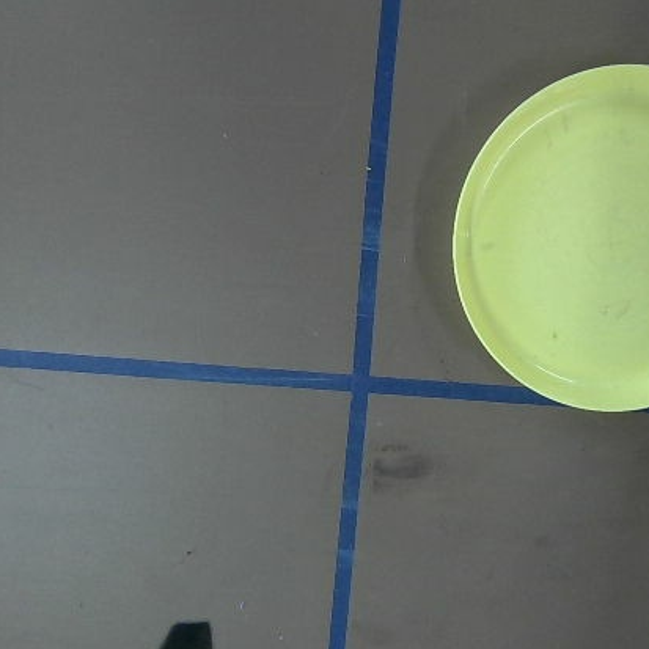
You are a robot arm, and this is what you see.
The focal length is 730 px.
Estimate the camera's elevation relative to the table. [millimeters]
409
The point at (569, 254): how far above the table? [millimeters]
0
